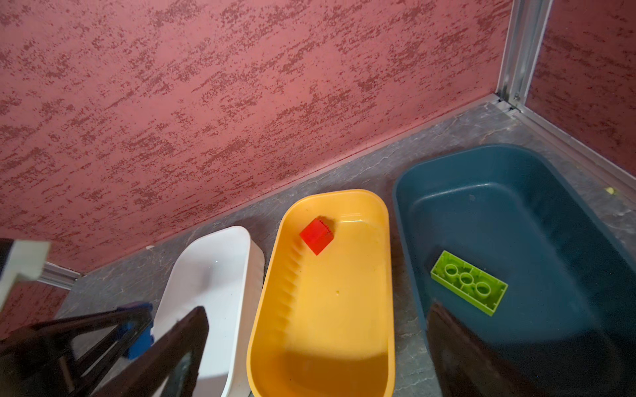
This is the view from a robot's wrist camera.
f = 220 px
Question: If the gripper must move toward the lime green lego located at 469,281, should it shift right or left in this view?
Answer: right

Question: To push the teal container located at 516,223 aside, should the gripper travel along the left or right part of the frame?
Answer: right

